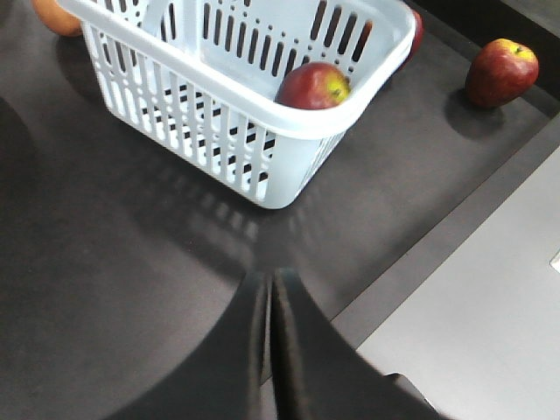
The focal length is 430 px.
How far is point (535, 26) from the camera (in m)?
0.575
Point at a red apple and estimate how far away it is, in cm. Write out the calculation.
Pixel: (313, 87)
Opposite edges: (281, 85), (348, 85)
Apparent size = 348 - 281 = 67 px
Physical size ≈ 6.6 cm
Depth = focal length × physical size / apparent size = 430 × 6.6 / 67 = 42.4 cm
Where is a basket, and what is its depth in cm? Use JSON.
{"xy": [191, 72], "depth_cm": 29.3}
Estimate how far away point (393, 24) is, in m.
0.377
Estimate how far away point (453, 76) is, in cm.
58.6
